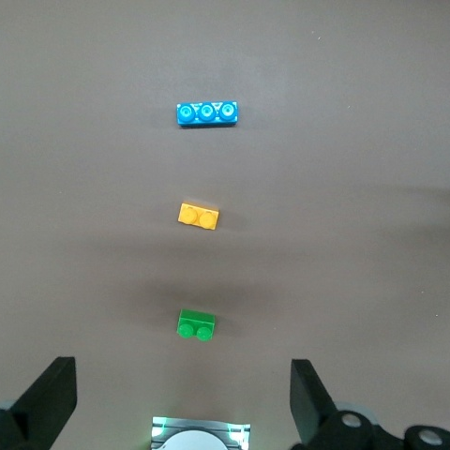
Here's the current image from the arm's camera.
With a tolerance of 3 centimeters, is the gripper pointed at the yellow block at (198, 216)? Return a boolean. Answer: False
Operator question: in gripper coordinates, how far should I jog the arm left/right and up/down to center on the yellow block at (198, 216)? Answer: Left by 1 centimeter, then up by 5 centimeters.
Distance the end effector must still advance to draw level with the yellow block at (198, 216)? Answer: 44 centimeters.
